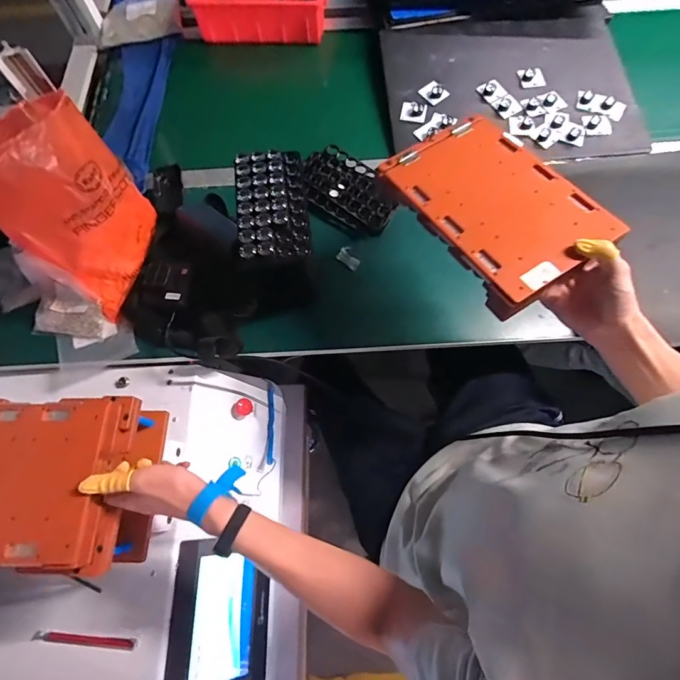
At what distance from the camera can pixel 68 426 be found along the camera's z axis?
444 millimetres

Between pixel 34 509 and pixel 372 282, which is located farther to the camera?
pixel 372 282

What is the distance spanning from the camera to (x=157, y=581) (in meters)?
0.53

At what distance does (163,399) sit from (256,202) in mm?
338

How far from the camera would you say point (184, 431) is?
60.2 centimetres

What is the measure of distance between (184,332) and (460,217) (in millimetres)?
443

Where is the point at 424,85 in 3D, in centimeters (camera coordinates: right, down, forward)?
(17.6, -53.2, 82.7)

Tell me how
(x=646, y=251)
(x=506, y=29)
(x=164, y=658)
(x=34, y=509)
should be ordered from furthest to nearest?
(x=506, y=29), (x=646, y=251), (x=164, y=658), (x=34, y=509)

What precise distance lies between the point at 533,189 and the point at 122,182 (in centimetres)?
57.3

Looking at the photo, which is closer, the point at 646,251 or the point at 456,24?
the point at 646,251

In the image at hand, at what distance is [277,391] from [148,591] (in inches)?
13.59

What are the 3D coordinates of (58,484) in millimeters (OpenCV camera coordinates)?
(-300, 154, 421)

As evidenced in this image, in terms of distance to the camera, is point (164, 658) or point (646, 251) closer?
point (164, 658)

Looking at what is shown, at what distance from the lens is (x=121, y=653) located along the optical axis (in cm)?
50.2

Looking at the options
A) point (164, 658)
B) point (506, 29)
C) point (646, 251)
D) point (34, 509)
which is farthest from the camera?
point (506, 29)

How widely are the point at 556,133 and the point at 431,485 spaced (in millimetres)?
663

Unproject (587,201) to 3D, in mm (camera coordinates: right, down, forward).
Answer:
(278, -156, 445)

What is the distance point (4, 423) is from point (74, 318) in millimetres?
234

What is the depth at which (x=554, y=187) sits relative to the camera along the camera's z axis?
458mm

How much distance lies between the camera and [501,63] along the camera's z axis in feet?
2.60

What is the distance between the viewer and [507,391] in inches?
26.65

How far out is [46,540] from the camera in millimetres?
398

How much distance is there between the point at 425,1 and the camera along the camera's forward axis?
79.8 cm
